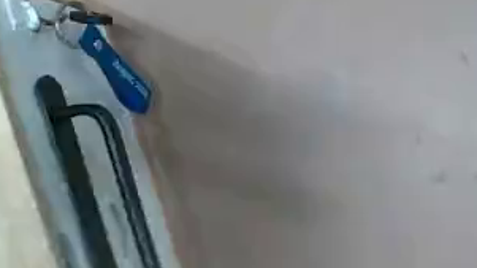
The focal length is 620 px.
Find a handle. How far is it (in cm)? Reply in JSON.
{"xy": [56, 107], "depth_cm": 36.2}
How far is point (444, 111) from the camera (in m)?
0.516
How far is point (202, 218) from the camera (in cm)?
53.3
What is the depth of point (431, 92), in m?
0.514
